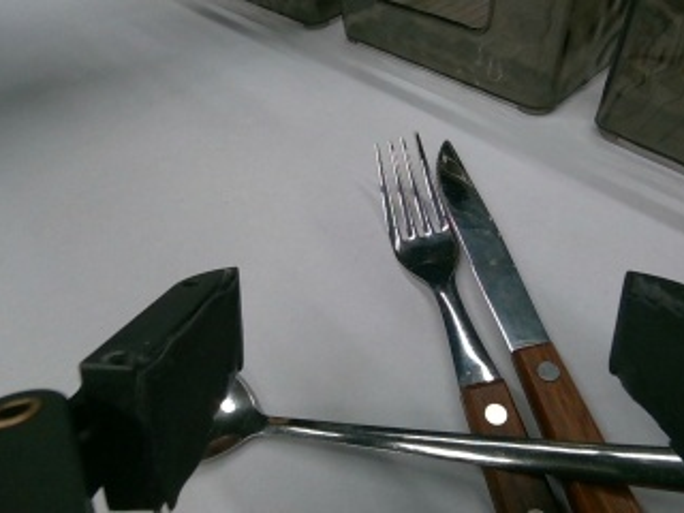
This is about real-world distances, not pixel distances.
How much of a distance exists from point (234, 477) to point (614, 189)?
6.71 inches

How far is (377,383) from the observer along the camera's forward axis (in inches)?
5.59

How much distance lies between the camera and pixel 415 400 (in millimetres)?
136

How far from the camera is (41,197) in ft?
0.78

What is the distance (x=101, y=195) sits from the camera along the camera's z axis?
9.06 inches

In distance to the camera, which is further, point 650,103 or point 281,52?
point 281,52

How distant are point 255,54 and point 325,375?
9.19 inches

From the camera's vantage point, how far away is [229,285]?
0.09 m

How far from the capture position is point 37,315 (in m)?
0.19

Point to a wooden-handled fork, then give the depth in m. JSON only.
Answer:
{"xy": [424, 242], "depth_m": 0.173}

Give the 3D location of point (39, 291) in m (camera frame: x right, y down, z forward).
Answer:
(-0.120, 0.014, 0.195)

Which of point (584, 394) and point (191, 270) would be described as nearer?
point (584, 394)

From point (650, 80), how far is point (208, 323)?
182mm

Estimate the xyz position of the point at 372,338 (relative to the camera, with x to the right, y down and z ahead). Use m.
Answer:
(0.010, 0.027, 0.153)

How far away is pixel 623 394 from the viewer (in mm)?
126

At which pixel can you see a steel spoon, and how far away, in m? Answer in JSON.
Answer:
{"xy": [441, 443], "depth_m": 0.119}

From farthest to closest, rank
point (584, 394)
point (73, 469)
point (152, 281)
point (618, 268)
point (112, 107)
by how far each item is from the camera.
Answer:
point (112, 107), point (152, 281), point (618, 268), point (584, 394), point (73, 469)

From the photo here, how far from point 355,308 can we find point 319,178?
0.243ft

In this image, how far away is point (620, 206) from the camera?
0.17 metres
